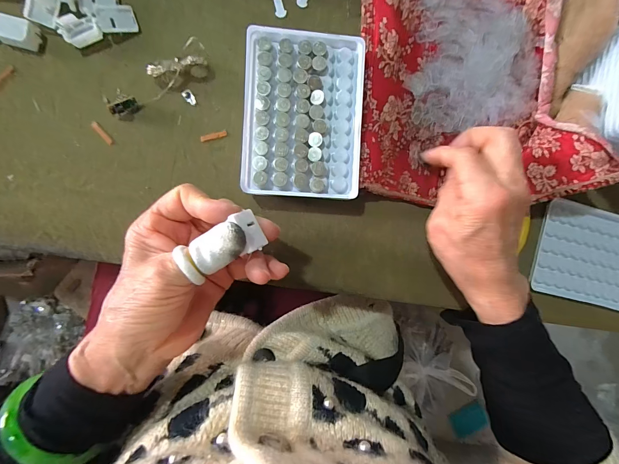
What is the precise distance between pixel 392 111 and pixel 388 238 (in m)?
0.11

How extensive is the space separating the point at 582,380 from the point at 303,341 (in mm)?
1455

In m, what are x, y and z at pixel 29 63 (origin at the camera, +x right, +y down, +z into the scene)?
(-0.224, -0.135, 0.234)

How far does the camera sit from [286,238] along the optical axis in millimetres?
261

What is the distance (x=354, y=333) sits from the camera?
345 millimetres

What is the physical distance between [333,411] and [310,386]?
0.02 metres

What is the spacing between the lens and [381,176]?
0.26m

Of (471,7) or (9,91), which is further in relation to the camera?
(471,7)

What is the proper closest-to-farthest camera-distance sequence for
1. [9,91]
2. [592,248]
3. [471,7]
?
[9,91] → [471,7] → [592,248]

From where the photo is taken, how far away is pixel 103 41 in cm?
23.7

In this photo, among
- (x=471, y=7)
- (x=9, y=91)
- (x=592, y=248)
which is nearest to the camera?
(x=9, y=91)

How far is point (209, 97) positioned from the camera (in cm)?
25.1

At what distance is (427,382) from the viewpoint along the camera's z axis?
2.991 feet

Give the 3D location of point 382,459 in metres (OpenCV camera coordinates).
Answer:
(0.042, 0.132, 0.169)

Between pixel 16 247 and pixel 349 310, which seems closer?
pixel 16 247

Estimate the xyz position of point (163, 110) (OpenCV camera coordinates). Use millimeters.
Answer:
(-123, -102, 246)

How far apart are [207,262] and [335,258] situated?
126 millimetres

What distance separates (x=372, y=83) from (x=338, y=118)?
0.05m

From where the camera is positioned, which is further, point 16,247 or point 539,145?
point 539,145

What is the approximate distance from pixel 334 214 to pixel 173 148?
0.493 feet

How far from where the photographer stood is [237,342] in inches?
10.81

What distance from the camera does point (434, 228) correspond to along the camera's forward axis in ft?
0.77

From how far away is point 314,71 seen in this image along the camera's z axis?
231 millimetres
